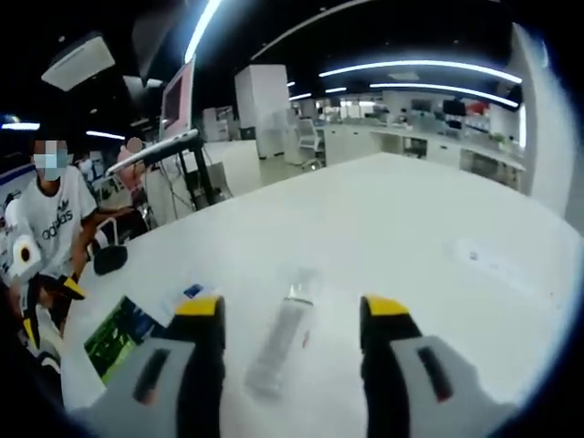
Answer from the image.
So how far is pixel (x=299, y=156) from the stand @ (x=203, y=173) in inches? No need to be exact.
~114 inches
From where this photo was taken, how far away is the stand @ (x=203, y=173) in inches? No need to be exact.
~26 inches
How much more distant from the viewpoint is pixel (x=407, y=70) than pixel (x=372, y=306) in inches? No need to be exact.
~108 inches
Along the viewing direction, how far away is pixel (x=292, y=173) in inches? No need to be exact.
~120 inches
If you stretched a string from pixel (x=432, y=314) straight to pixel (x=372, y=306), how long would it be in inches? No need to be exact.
~4 inches
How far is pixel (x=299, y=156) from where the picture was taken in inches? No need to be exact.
~133 inches
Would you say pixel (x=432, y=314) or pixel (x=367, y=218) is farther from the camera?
Pixel (x=367, y=218)
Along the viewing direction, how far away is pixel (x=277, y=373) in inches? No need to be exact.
~4 inches
